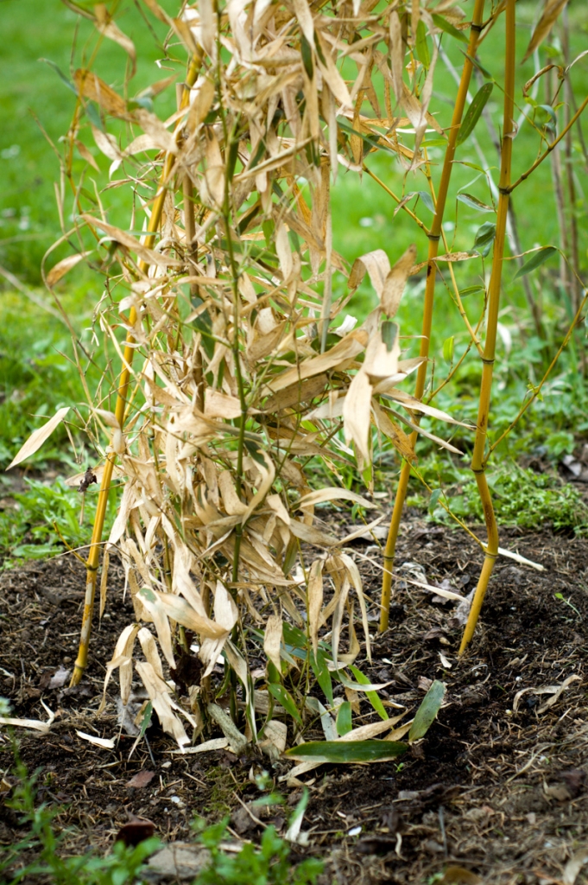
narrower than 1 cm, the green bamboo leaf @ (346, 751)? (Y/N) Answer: N
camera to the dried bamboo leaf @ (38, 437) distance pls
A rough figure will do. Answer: 132 cm
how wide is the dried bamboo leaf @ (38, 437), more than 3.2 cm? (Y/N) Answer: N
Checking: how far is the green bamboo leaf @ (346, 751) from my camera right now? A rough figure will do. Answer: 125 cm
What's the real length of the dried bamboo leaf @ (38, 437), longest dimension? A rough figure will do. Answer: 10 cm
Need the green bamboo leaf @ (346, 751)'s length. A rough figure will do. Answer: 13 cm
